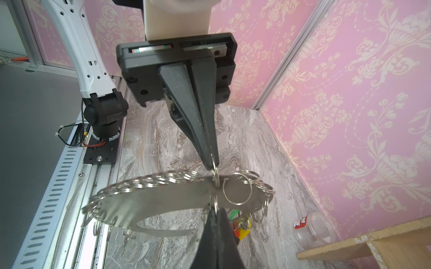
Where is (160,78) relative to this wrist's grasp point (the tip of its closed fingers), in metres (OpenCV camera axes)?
(-0.043, -0.088, 0.022)

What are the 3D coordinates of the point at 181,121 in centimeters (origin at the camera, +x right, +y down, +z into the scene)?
(-3.5, -0.8, 15.1)

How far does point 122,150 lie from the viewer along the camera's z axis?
0.456 metres

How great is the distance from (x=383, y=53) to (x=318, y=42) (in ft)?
0.826

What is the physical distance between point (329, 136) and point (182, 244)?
2.133ft

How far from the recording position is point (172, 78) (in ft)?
0.373

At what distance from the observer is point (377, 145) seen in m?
0.494

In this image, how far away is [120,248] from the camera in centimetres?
31.8

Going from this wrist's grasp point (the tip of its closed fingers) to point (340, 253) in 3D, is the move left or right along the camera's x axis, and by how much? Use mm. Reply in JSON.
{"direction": "right", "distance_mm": 331}

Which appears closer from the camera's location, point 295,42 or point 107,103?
point 107,103

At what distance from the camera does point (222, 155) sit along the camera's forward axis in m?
0.596

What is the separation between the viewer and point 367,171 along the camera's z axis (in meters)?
0.513

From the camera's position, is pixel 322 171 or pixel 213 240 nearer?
pixel 213 240

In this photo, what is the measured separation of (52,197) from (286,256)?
0.605m

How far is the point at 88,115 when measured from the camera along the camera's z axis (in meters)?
0.369

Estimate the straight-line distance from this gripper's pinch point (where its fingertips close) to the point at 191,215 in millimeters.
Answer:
364

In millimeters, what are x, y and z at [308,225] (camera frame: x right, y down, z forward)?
(278, 269, 458)

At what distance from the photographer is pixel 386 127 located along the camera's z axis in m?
0.480

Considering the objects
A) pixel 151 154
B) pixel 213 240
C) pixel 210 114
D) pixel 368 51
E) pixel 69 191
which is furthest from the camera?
pixel 368 51

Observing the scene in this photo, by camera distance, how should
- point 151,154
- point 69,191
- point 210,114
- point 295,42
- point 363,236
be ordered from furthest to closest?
point 295,42, point 151,154, point 69,191, point 363,236, point 210,114

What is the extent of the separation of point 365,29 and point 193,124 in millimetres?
780

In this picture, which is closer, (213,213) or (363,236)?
(213,213)

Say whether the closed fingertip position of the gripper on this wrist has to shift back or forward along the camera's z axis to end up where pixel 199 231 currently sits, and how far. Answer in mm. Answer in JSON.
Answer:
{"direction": "back", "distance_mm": 21}

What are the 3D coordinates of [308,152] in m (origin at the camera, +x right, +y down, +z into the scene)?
(0.421, 0.092, 0.697)

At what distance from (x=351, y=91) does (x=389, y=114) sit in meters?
0.137

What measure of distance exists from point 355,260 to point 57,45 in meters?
1.248

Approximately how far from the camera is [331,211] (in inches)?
23.48
